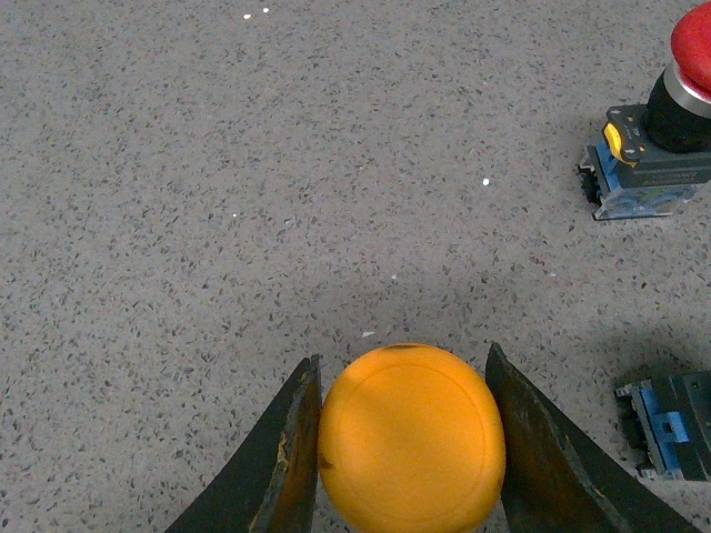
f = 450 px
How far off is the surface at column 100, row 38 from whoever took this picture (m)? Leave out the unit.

0.261

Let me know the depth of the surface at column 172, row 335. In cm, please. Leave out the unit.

17.7

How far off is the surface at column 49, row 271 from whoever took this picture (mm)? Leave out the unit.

193

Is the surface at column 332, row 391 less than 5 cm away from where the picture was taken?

No

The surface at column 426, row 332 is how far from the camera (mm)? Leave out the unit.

173

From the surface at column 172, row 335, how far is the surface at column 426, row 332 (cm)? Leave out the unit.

10.1

